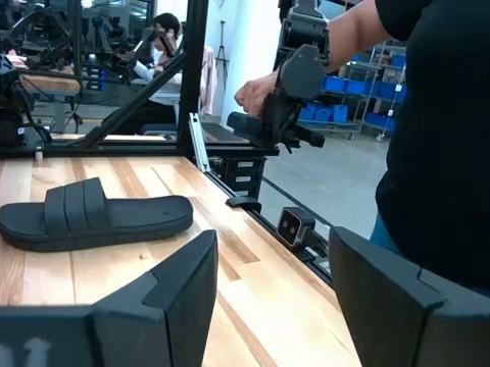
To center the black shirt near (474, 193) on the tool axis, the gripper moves 26.8 cm right and 8.9 cm down.
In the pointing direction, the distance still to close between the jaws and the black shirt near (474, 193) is 28.1 cm.
